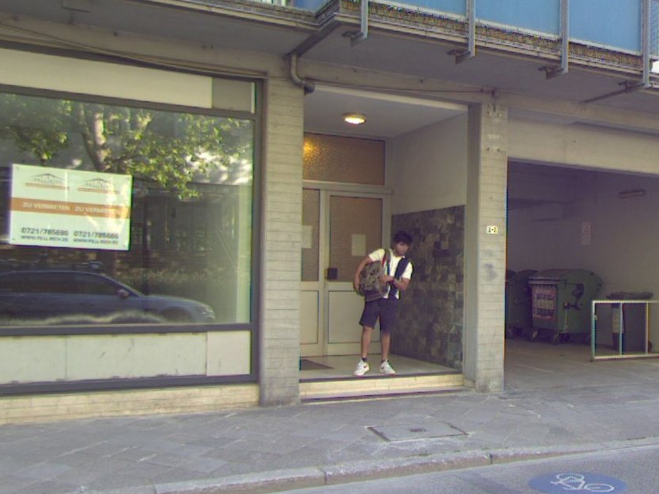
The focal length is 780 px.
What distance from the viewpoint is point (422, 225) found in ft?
34.3

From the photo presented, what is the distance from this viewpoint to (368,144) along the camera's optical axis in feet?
38.5

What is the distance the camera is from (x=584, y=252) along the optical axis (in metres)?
15.6

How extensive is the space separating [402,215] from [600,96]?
10.4ft

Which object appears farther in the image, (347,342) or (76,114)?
(347,342)

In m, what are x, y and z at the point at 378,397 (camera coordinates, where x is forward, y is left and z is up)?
(8.62, -0.55, -1.58)

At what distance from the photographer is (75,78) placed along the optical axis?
7.97m

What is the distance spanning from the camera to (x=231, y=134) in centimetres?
914

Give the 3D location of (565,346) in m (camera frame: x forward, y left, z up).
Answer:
(13.11, -4.08, -1.67)

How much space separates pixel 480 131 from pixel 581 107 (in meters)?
1.56

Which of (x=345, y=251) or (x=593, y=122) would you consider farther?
(x=345, y=251)

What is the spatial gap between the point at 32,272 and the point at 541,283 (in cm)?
1278

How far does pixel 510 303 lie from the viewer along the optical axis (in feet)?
52.8

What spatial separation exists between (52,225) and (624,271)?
10.4m

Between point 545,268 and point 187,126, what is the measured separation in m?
8.34

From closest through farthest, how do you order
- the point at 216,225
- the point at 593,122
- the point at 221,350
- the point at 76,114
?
the point at 221,350 → the point at 76,114 → the point at 216,225 → the point at 593,122

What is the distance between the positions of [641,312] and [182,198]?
24.6ft

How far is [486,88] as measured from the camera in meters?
9.37

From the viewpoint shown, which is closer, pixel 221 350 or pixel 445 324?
pixel 221 350

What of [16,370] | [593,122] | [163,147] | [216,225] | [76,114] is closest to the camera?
[16,370]

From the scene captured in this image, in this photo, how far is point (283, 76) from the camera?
8505mm

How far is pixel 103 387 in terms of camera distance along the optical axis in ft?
26.1

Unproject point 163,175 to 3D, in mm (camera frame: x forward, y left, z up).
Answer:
(14064, 2718, 1153)
